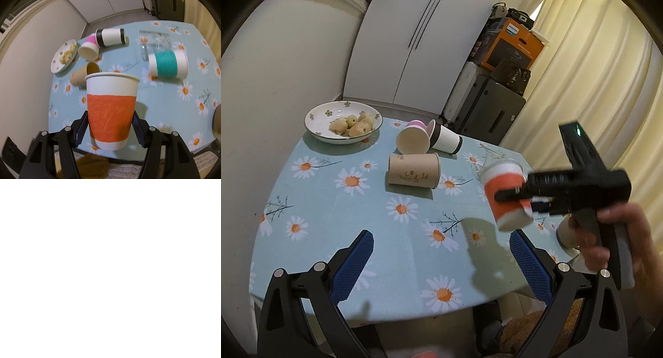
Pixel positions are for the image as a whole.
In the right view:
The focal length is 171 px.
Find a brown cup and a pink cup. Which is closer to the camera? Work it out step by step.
Brown cup: at (412, 171), depth ~ 28.5 cm
Pink cup: at (414, 137), depth ~ 35.7 cm
Compare the depths: 28.5 < 35.7
Answer: brown cup
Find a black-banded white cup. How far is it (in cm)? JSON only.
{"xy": [446, 137], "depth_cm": 41.2}
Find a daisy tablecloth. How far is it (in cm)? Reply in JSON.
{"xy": [331, 209], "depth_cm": 22.2}
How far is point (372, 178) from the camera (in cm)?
29.9
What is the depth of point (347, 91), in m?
1.21
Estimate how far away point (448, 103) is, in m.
1.56
